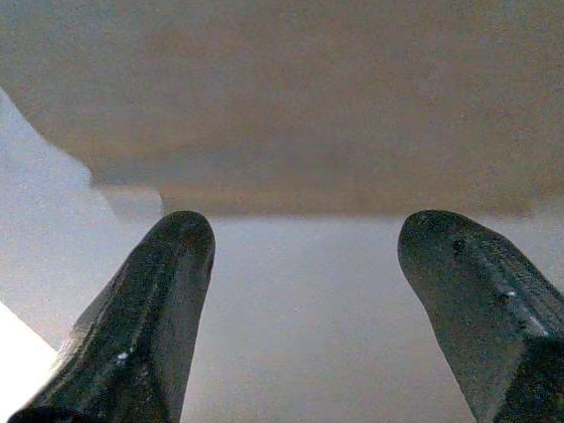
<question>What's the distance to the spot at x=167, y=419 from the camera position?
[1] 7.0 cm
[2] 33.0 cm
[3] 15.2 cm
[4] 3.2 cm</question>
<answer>[1] 7.0 cm</answer>
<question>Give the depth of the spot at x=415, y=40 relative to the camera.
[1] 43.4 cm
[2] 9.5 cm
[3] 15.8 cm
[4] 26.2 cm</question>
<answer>[3] 15.8 cm</answer>
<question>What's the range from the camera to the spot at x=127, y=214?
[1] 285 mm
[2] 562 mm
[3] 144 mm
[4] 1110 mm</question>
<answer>[1] 285 mm</answer>
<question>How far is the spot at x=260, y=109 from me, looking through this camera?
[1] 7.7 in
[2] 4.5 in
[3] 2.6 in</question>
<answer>[1] 7.7 in</answer>
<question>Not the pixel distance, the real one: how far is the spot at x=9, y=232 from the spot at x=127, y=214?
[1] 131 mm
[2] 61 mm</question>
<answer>[1] 131 mm</answer>
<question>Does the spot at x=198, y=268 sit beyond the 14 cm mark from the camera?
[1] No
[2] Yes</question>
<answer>[1] No</answer>
